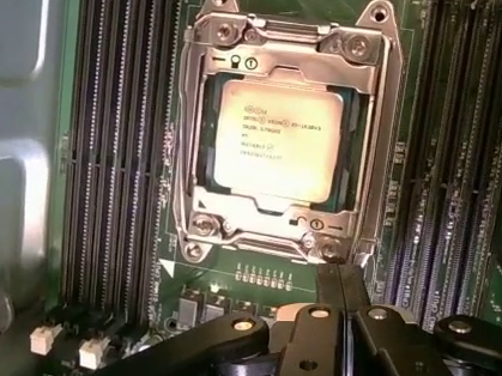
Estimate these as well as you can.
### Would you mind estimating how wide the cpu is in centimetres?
4.3

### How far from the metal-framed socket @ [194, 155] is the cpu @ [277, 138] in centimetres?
3.1

